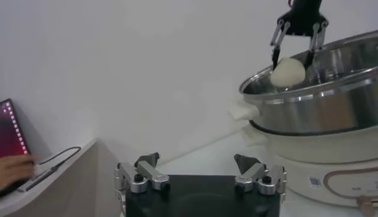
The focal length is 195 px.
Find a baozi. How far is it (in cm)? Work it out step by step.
Location: (287, 71)
Edge pixels: (287, 57), (287, 87)
Span in the image = 87 − 57 = 30 px
True span ≈ 6.2 cm
Distance from the camera = focal length × true span ÷ span in the image = 195 × 6.2 ÷ 30 = 40.3 cm
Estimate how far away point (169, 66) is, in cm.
67.4
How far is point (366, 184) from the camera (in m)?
0.292
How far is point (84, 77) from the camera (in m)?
0.676
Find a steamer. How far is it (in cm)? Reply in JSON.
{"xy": [319, 106], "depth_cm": 27.5}
